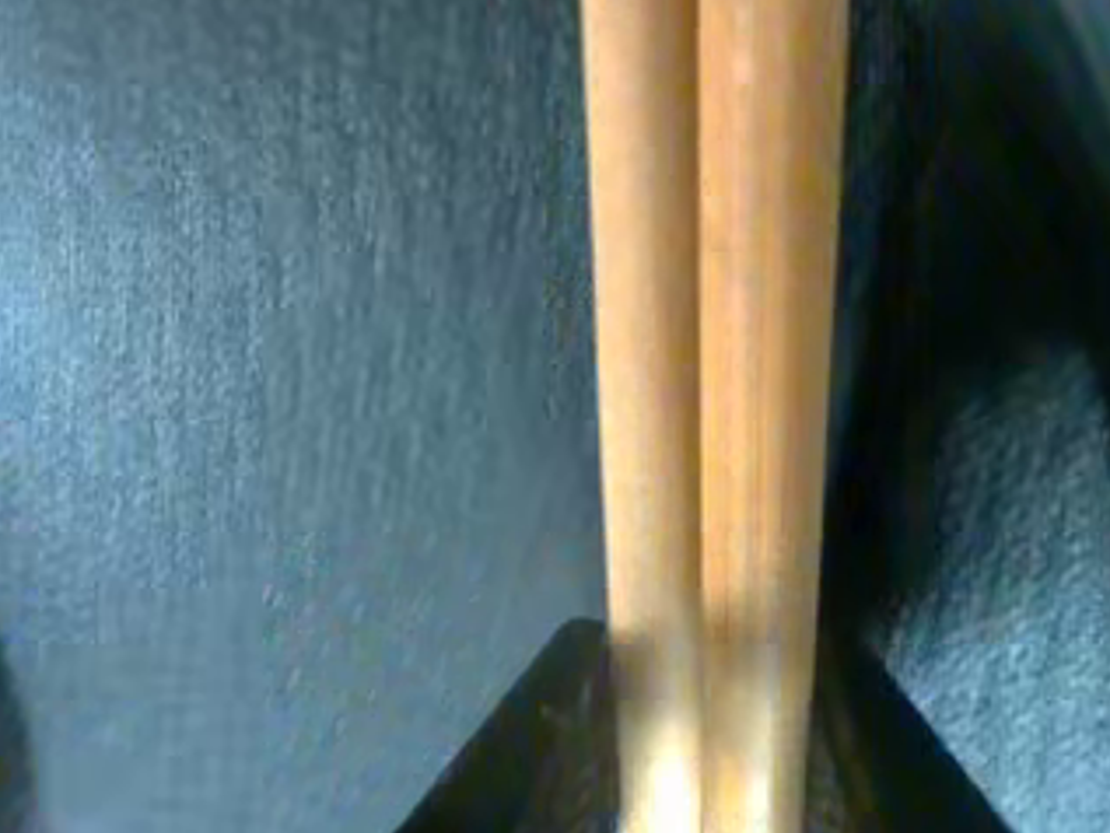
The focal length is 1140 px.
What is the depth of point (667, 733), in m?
0.086
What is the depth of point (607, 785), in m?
0.086
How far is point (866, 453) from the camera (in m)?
0.093
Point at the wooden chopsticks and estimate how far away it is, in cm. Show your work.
Location: (712, 162)
Endpoints: (597, 266), (835, 266)
Apparent size = 835 - 597 = 238 px
Actual size ≈ 1.7 cm
Distance from the camera = focal length · actual size / apparent size = 1140 · 1.7 / 238 = 8.1 cm
